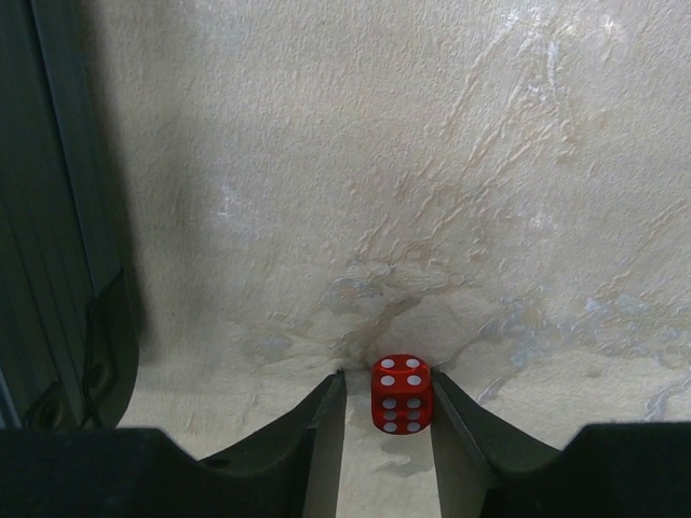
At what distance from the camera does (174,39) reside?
11.1cm

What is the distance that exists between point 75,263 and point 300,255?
2.09 inches

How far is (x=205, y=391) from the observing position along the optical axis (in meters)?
0.160

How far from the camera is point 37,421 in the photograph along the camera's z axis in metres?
0.100

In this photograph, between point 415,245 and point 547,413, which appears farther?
point 547,413

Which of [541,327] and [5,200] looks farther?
[541,327]

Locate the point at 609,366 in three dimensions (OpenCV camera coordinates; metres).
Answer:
(0.085, 0.035, 0.143)

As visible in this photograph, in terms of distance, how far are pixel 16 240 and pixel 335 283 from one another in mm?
74

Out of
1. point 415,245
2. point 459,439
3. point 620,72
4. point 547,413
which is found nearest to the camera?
point 459,439

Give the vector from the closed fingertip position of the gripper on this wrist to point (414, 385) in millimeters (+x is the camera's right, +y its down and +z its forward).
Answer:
(7, 0, -6)

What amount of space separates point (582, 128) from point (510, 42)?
0.092 ft

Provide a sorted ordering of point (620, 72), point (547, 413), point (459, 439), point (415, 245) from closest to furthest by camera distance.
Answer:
1. point (459, 439)
2. point (620, 72)
3. point (415, 245)
4. point (547, 413)

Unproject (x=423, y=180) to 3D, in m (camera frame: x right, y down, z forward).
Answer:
(0.021, -0.020, 0.121)

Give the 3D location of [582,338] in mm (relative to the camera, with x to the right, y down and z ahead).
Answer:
(74, 25, 139)

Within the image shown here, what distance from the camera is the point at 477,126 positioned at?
0.372ft

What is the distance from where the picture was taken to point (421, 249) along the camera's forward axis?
13.0cm

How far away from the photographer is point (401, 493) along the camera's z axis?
17.7 centimetres

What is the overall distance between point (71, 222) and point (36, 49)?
3.4 cm

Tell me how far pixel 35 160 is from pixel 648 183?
0.140m

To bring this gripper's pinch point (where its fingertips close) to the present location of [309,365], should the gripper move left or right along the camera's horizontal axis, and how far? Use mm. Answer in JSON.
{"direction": "left", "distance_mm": 24}

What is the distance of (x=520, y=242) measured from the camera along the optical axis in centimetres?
12.6

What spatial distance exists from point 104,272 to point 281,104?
59 mm

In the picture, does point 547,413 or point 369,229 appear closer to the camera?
point 369,229

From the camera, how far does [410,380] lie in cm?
14.0

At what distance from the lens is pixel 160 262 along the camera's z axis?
13.8cm

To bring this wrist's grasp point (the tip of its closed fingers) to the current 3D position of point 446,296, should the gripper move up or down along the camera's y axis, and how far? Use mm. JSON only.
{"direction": "up", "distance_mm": 27}

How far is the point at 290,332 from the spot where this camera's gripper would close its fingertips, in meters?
0.033
